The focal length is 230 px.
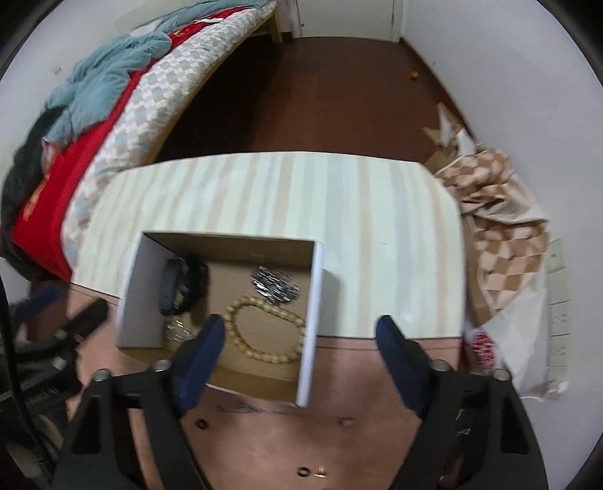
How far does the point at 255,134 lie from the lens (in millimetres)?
902

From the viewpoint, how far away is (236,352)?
0.21m

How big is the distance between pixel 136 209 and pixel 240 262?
8.30 inches

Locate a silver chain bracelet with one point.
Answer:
(275, 285)

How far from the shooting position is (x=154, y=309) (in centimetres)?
20.8

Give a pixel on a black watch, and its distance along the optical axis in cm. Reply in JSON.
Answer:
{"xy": [181, 287], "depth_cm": 19.5}

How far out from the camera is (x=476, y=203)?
0.44m

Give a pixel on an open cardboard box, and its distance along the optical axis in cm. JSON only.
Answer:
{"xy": [315, 302], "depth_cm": 15.1}

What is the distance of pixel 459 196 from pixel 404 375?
52.5 centimetres

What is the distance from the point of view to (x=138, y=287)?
0.18 m

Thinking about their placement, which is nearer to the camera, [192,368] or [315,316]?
[192,368]

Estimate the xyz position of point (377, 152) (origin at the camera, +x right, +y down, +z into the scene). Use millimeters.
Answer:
(303, -405, 813)

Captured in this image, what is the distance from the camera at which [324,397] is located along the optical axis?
0.620ft

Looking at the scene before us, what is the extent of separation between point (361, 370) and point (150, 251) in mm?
237

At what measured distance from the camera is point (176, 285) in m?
0.19

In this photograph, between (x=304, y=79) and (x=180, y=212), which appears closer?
(x=180, y=212)

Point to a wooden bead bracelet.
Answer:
(264, 328)

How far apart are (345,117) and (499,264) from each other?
2.785 feet

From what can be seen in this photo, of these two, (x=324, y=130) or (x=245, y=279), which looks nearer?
(x=245, y=279)

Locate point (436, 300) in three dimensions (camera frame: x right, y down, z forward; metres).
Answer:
(0.139, 0.045, 0.204)

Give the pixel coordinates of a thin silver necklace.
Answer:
(179, 328)

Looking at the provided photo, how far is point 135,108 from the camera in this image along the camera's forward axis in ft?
1.25
